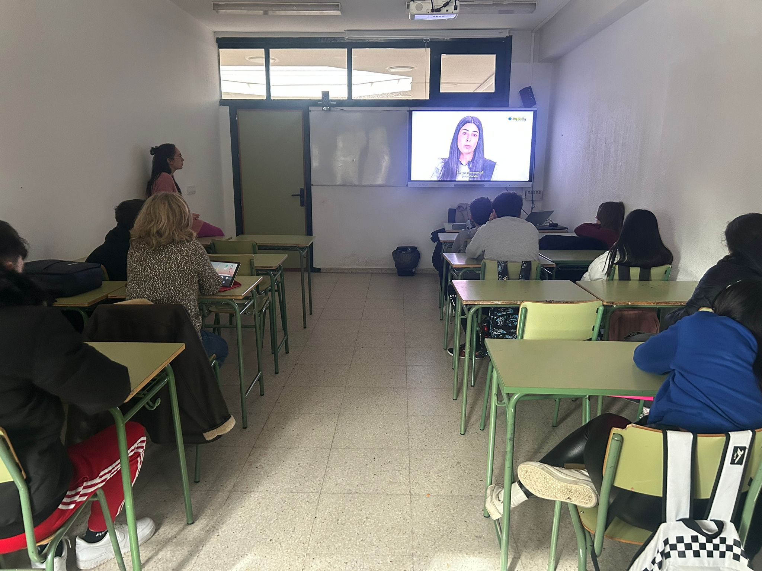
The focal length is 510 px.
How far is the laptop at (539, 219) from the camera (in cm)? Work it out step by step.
Opposite edges: (525, 219), (553, 210)
Real size: about 31.9 cm
Size in pixels = sqrt((553 - 525)^2 + (219 - 210)^2) = 29 px
Depth = focal length * real size / size in pixels = 510 * 31.9 / 29 = 561.0 cm
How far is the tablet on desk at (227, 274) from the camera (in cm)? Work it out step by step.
Opposite edges: (224, 261), (224, 291)
Real size: about 16.7 cm
Size in pixels = 291 - 261 = 30 px
Depth = focal length * real size / size in pixels = 510 * 16.7 / 30 = 283.9 cm
